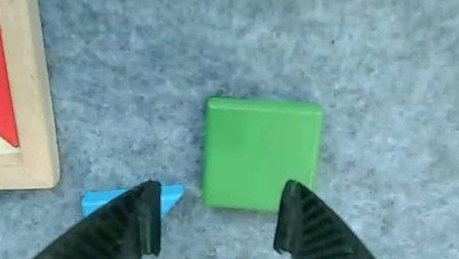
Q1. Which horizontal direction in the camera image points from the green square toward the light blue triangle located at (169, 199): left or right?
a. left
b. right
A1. a

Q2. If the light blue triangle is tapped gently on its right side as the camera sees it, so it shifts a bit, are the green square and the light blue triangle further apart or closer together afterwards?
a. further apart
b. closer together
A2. a

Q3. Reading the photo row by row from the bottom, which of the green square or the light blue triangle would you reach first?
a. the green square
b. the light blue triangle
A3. b

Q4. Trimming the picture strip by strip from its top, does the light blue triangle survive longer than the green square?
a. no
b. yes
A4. b

